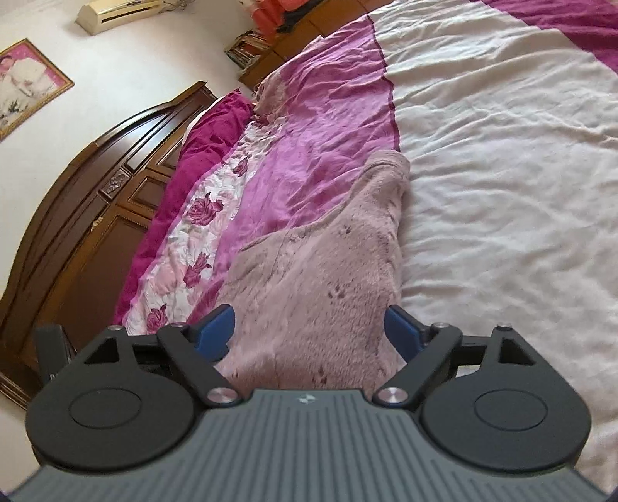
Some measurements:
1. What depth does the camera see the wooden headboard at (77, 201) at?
95.8 cm.
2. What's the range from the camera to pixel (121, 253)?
95.3 cm.
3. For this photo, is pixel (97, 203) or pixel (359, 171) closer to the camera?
Pixel (359, 171).
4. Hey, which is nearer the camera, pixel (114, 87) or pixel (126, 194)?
Pixel (126, 194).
